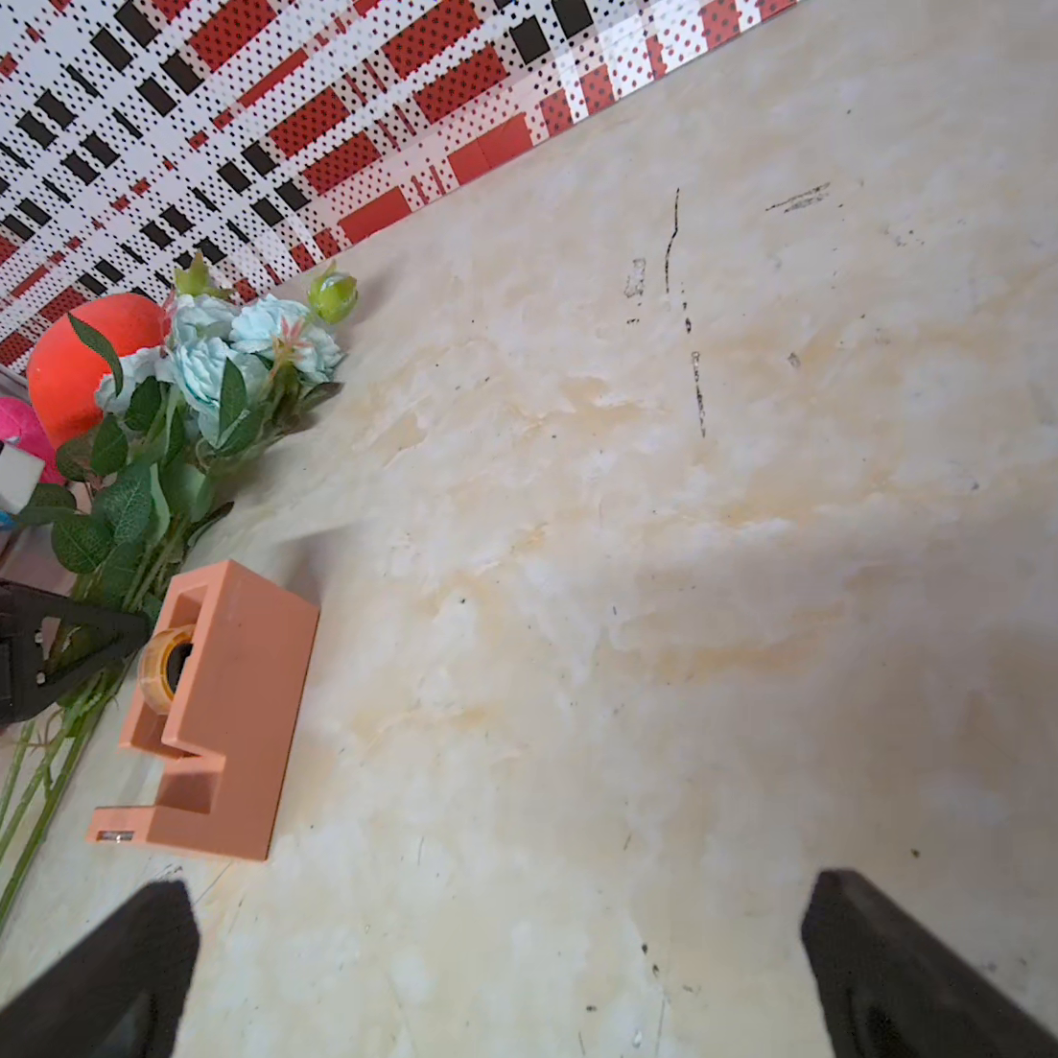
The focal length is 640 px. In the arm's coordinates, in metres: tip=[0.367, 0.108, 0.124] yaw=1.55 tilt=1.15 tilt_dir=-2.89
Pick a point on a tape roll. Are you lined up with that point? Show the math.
Tape roll: pixel (171, 645)
Where the gripper would land, going straight down: (716, 990)
Error right in the image ≈ -0.196 m
Error up in the image ≈ 0.121 m
Image right, in the arm's axes = (cos(yaw), sin(yaw)) = (cos(1.55), sin(1.55)) = (0.021, 1.000)
Image up, in the arm's axes = (-sin(yaw), cos(yaw)) = (-1.000, 0.021)
Move = error right × image right + error up × image up = -0.196 × (0.021, 1.000) + 0.121 × (-1.000, 0.021) = (-0.125, -0.193) m
Goal = tip + move = (0.367, 0.108) + (-0.125, -0.193) = (0.242, -0.085) m
Length of the move = √((-0.125)² + (-0.193)²) = 0.230 m
Lined up (within 0.02 m)? 0.230 ≥ 0.02, so no
